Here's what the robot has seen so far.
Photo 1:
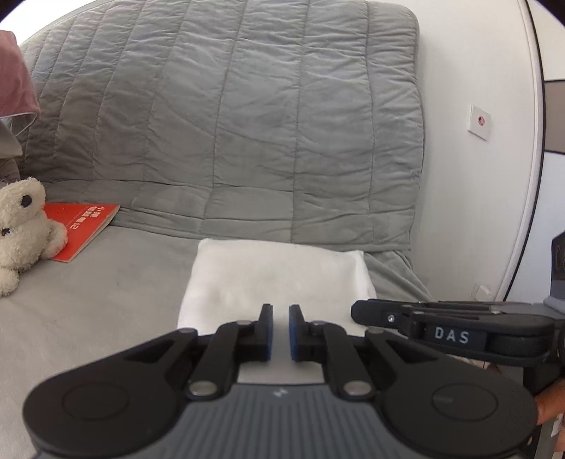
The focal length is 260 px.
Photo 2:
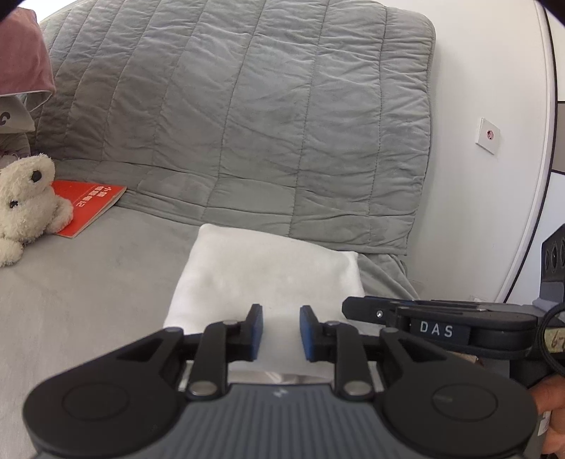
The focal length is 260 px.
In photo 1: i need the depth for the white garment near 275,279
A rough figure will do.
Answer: Its depth is about 9 inches.
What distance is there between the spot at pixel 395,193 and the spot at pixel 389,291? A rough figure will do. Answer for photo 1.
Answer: 9 inches
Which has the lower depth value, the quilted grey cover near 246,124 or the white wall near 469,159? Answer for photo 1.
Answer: The closer one is the quilted grey cover.
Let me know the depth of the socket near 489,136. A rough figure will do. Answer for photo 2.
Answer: Its depth is about 22 inches.
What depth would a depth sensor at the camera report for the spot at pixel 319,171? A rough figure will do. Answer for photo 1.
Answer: About 18 inches from the camera.
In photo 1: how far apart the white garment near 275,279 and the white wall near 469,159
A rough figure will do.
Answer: They're about 30 inches apart.
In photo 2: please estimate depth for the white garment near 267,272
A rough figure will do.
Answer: Looks like 9 inches.
